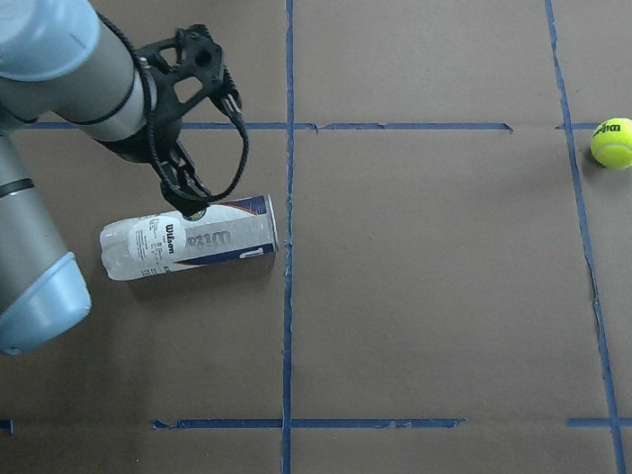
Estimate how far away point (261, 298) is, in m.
0.812
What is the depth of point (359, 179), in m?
0.869
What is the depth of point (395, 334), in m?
0.794
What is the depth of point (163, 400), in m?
0.763
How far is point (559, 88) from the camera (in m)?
0.925
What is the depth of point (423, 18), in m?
0.966
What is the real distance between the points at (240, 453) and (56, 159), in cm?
46.5
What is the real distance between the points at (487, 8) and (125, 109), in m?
0.678
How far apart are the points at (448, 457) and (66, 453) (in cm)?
44.9
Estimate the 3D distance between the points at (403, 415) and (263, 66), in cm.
52.2
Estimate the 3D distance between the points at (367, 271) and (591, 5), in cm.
55.7
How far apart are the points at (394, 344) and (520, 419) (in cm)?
17.2
